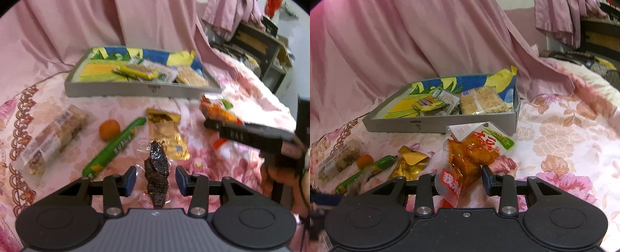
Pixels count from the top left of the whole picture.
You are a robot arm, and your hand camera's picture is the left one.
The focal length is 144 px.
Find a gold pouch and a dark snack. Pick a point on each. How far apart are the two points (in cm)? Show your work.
Gold pouch: at (166, 132), depth ≈ 23.4 cm
Dark snack: at (157, 174), depth ≈ 14.1 cm
Offset across the image ≈ 4.7 cm
Depth offset = 23.4 − 14.1 = 9.3 cm
Straight-line distance = √(offset across the image² + depth offset²) = √(4.7² + 9.3²) = 10.4 cm
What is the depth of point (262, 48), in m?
0.54
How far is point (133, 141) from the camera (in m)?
0.22
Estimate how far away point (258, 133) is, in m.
0.13
